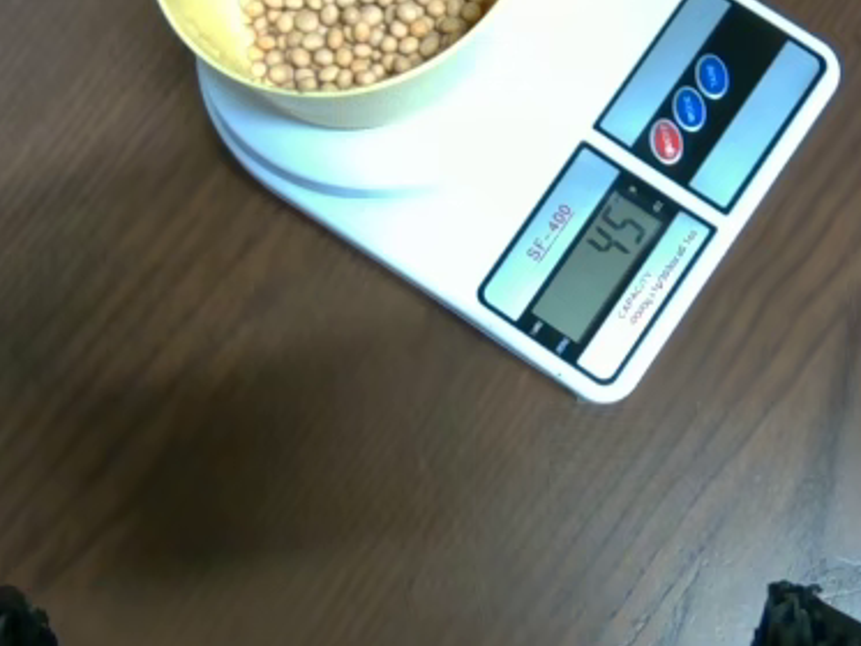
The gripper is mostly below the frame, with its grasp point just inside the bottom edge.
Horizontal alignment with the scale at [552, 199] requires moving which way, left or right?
Right.

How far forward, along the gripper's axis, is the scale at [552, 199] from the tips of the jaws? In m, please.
0.188 m.

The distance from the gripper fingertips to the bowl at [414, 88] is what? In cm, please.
17.0 cm.

